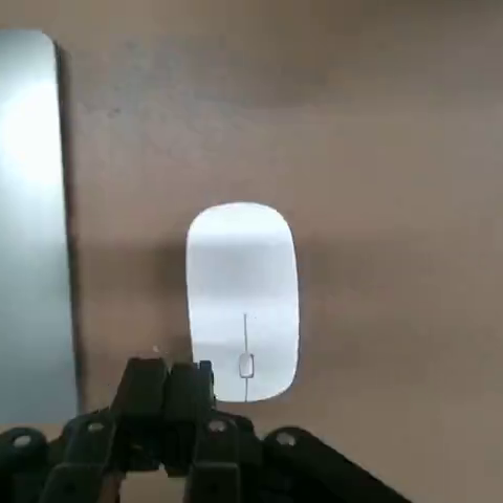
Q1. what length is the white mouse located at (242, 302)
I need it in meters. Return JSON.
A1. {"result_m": 0.110}

